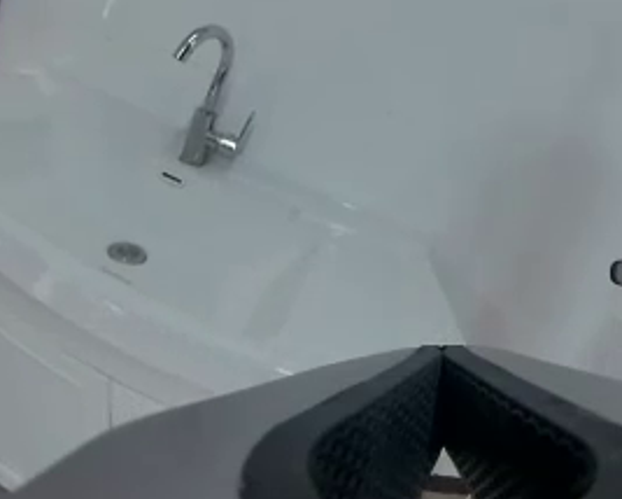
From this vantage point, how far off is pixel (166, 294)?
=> 14.5 inches
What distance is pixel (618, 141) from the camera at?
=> 22.7 inches
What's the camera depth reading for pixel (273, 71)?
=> 26.4 inches
